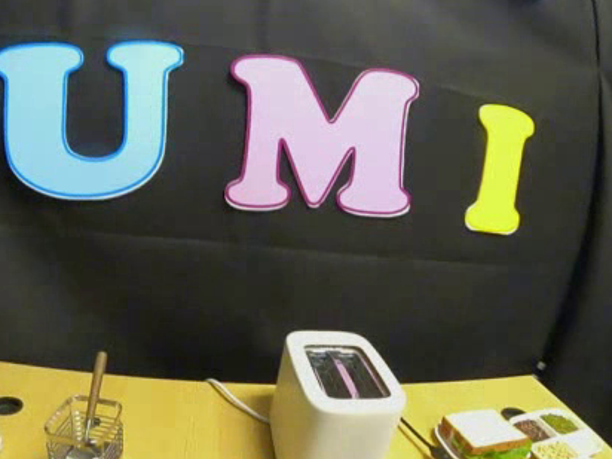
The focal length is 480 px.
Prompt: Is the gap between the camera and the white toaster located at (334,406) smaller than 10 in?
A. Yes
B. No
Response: B.

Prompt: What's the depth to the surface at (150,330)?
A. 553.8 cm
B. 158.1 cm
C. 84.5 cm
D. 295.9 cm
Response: C.

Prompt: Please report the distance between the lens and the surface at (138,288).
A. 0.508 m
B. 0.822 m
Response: B.

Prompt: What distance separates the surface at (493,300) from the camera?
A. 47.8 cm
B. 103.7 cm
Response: B.

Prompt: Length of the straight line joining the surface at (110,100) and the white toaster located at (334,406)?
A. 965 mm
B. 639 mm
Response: B.

